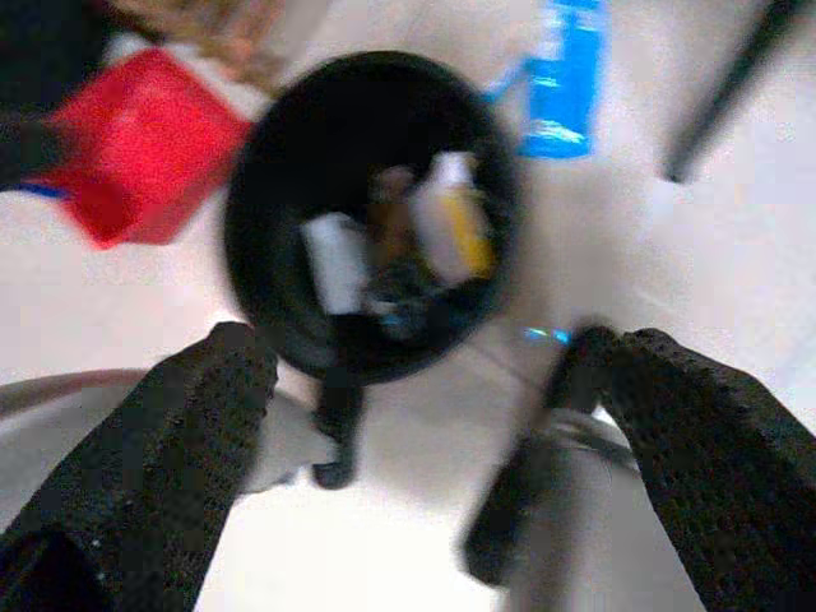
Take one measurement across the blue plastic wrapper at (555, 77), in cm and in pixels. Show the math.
Physical size ≈ 7.2 cm
Opposite edges: (528, 75), (597, 81)
Size in pixels = √((597 − 528)² + (81 − 75)²) = 69 px
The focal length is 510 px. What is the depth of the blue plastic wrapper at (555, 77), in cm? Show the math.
Depth = focal length × physical size ÷ size in pixels = 510 × 7.2 ÷ 69 = 53.2 cm
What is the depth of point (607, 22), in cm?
53.7
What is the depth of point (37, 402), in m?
0.234
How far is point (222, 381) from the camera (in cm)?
8.1
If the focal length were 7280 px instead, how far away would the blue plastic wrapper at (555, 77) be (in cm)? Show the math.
Depth = focal length × physical size ÷ size in pixels = 7280 × 7.2 ÷ 69 = 759.7 cm
